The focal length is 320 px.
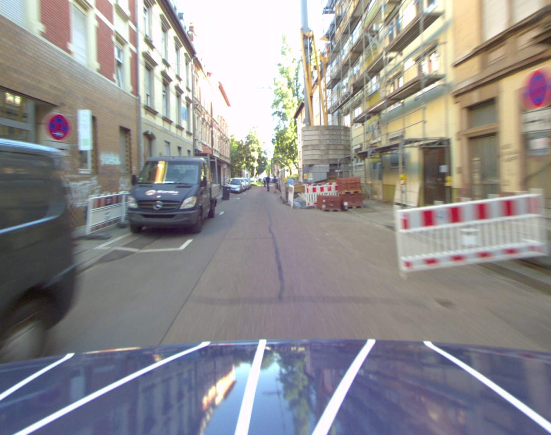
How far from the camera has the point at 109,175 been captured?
11.7 metres

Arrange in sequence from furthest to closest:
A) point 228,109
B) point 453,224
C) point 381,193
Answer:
1. point 228,109
2. point 381,193
3. point 453,224

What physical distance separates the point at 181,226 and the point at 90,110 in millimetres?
5763

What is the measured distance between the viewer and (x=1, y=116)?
27.7 ft

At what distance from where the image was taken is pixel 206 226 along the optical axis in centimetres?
1136

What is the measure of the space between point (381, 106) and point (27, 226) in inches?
557

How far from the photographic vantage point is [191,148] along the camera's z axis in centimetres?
2525

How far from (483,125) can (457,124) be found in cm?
94

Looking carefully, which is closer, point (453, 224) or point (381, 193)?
point (453, 224)

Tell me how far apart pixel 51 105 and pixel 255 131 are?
52991 millimetres

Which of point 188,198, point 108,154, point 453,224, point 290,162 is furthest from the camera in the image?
point 290,162

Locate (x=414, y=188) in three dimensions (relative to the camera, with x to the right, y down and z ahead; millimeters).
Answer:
(5560, -1227, 13124)

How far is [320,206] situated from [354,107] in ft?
30.9

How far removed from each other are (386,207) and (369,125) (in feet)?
20.3

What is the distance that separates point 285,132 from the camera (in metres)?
60.8

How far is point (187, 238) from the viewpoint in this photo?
9.10 m

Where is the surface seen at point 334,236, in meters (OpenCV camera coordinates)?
(1.58, 0.48, 8.93)

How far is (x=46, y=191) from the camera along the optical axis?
2.77m

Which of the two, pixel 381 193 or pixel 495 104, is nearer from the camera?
pixel 495 104

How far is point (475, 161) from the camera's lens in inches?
381

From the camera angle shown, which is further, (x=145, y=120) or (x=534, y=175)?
(x=145, y=120)

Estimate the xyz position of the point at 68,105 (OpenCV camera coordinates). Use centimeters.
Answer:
(-629, -340, 914)

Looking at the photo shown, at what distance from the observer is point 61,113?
8768 mm
